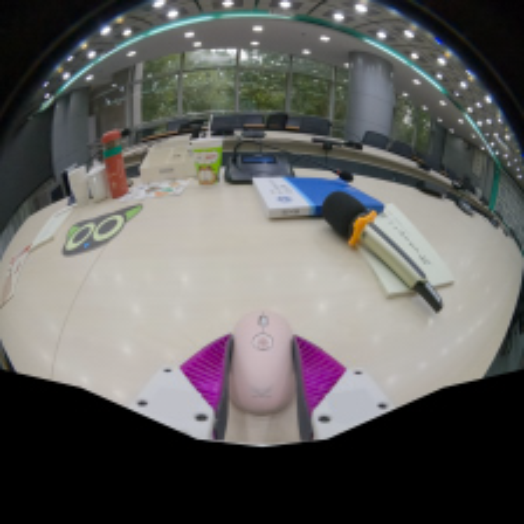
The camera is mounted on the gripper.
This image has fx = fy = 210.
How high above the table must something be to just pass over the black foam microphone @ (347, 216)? 6.9 centimetres.
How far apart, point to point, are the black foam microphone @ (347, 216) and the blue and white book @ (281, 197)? 15.2 centimetres.
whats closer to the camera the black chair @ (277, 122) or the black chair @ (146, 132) The black chair @ (277, 122).
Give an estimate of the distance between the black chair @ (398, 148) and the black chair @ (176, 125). 445.4 centimetres.
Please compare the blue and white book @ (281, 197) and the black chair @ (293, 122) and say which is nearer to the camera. The blue and white book.
